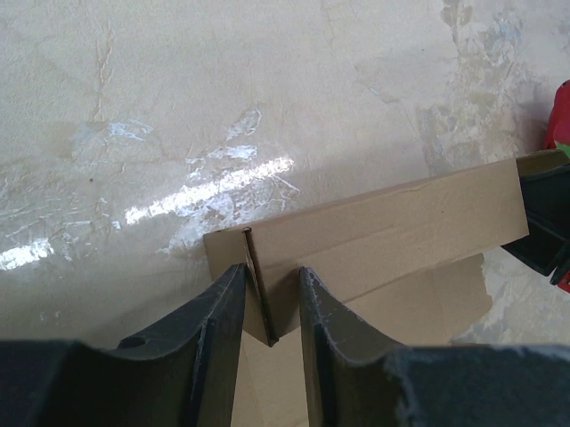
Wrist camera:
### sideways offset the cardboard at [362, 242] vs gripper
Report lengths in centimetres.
4.2 to the right

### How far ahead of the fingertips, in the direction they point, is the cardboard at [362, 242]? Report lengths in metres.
0.019

